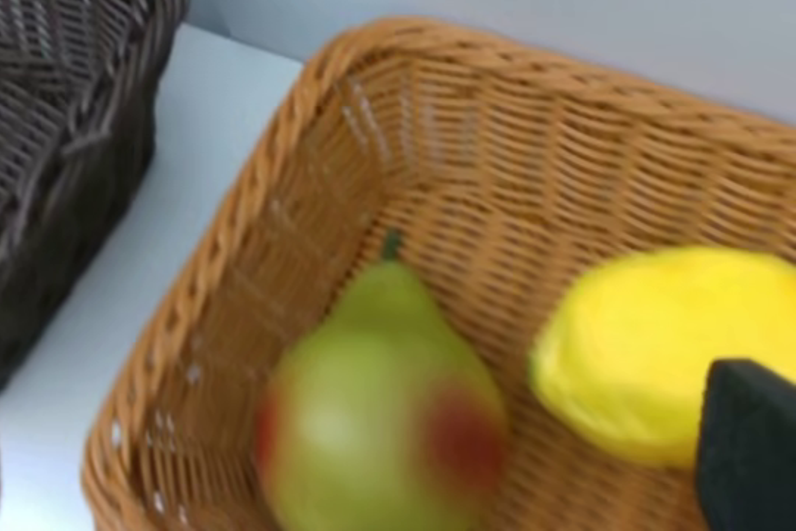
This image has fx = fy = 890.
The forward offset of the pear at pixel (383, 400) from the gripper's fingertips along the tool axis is 0.09 meters.
